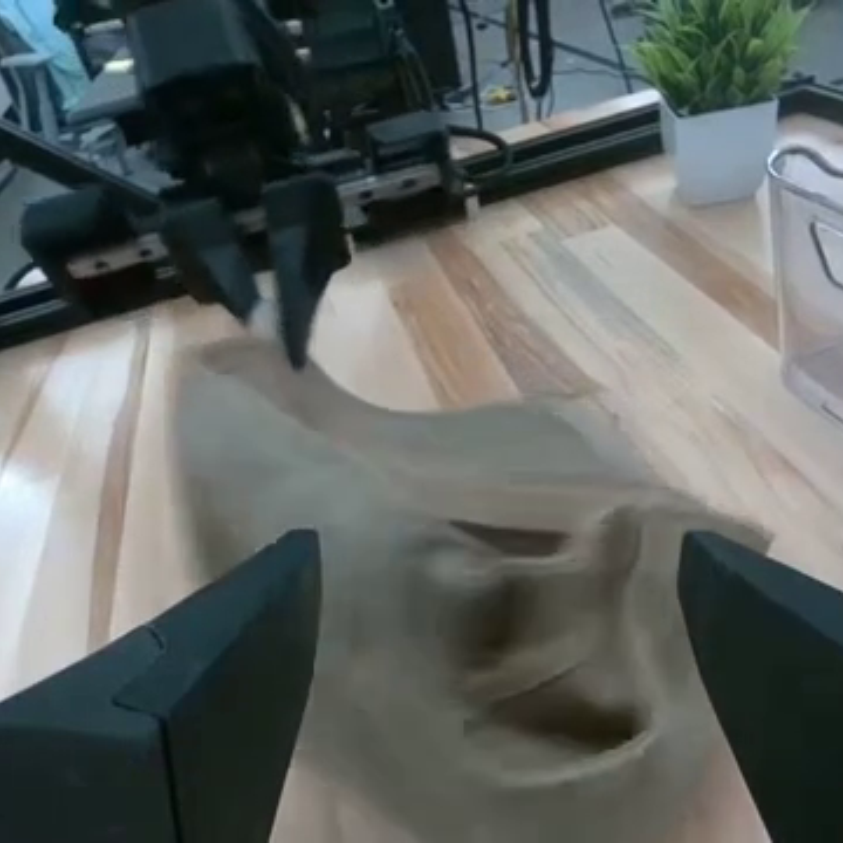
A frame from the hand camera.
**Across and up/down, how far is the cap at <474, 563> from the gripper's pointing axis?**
0.004 meters right; 0.072 meters down.

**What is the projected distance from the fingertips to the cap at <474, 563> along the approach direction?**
0.118 meters forward.

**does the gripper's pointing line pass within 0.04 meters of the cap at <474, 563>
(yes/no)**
No.

